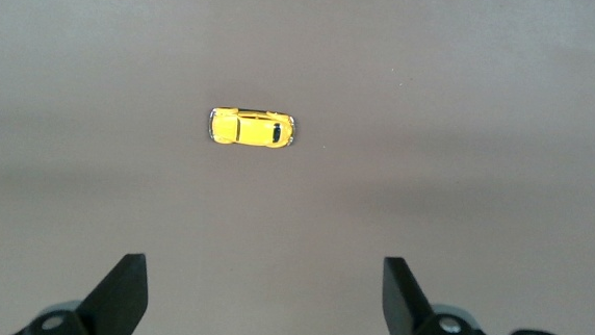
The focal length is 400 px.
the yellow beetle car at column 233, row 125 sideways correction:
2.5 inches to the left
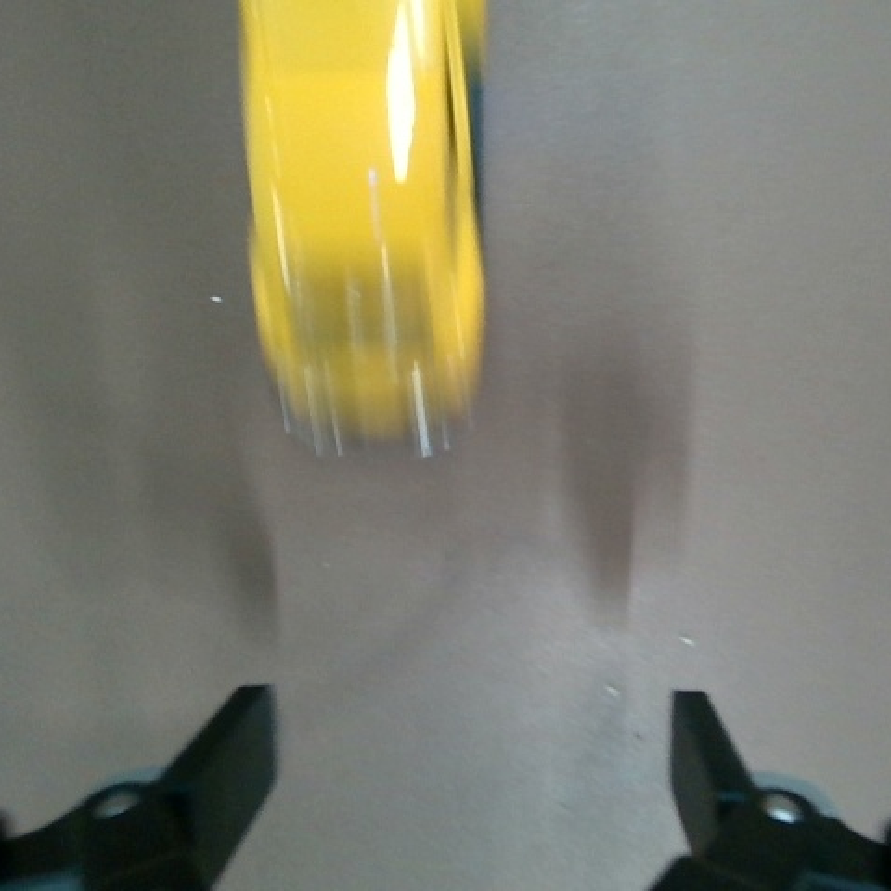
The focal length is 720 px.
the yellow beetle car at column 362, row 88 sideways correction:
0.5 inches to the left
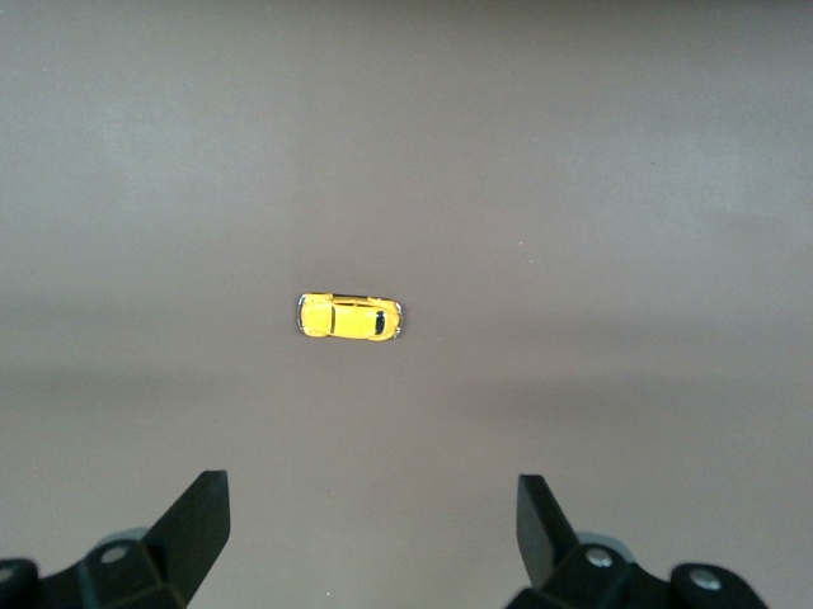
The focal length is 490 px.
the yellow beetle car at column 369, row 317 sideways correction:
1.1 inches to the left
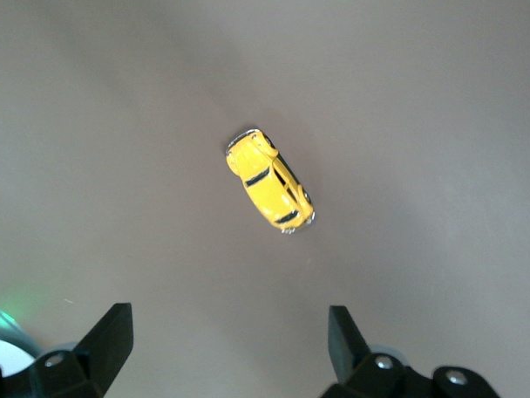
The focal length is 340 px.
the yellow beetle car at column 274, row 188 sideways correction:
1.2 inches to the right
